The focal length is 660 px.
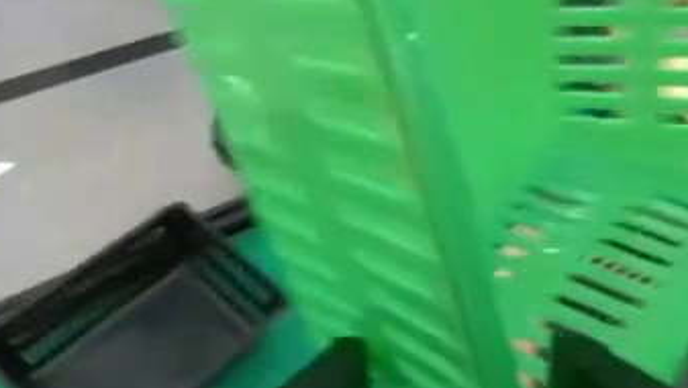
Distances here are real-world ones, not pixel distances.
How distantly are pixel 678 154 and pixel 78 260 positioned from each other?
1381mm

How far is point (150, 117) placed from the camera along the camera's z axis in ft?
5.546

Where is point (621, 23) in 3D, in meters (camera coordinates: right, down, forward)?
(0.093, -0.057, 0.219)

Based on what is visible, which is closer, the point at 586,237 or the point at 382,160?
the point at 382,160

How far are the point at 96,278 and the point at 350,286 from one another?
367mm

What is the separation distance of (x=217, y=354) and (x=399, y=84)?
400 millimetres

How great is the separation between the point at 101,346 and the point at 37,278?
1.046 metres

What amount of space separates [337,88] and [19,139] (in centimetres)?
169.7

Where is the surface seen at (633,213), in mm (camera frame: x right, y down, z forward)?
(98, 6, 216)

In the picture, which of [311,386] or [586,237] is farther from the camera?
[586,237]

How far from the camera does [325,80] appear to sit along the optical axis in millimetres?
93

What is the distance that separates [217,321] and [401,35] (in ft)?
1.359

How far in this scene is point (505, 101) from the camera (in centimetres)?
22.3

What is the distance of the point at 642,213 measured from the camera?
8.48 inches

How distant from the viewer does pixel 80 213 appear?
1499 millimetres

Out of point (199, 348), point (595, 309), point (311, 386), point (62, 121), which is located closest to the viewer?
point (311, 386)

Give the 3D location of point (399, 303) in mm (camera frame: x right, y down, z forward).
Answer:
(9, 18, 106)

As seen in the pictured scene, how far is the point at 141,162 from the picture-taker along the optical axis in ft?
5.251

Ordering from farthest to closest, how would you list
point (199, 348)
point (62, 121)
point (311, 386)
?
point (62, 121) → point (199, 348) → point (311, 386)

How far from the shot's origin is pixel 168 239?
472mm

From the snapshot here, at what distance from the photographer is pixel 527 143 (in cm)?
23.5

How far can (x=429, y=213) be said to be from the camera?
0.089 metres
